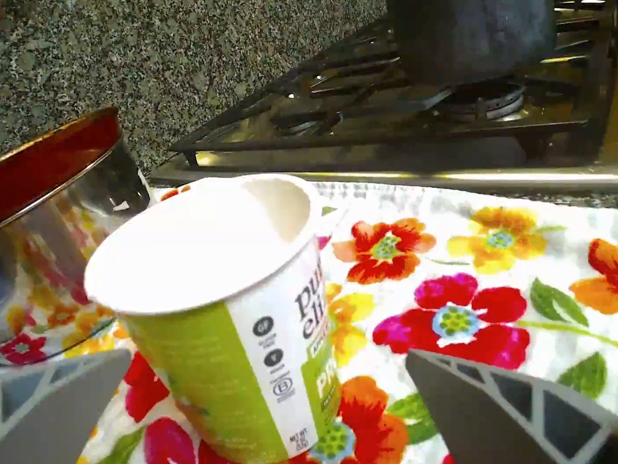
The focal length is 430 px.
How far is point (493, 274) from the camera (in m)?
0.210
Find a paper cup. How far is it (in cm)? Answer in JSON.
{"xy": [233, 297], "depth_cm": 11.6}
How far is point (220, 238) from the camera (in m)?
0.189
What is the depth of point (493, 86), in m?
0.376
